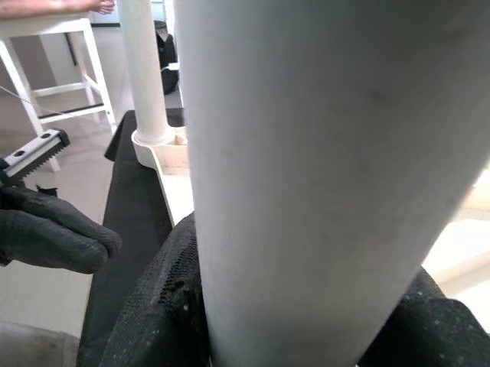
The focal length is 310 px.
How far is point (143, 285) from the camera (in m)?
0.06
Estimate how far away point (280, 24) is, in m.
0.04
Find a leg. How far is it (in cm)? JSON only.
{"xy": [329, 154], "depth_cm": 4.5}
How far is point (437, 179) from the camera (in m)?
0.05
